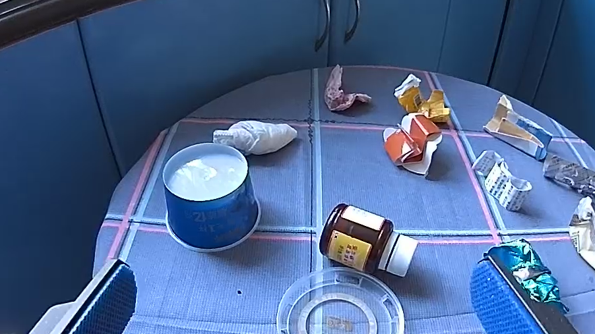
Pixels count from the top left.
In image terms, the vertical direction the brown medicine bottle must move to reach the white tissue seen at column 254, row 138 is up.
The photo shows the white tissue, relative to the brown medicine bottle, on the left.
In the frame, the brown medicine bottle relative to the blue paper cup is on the right.
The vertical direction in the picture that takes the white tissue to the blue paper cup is down.
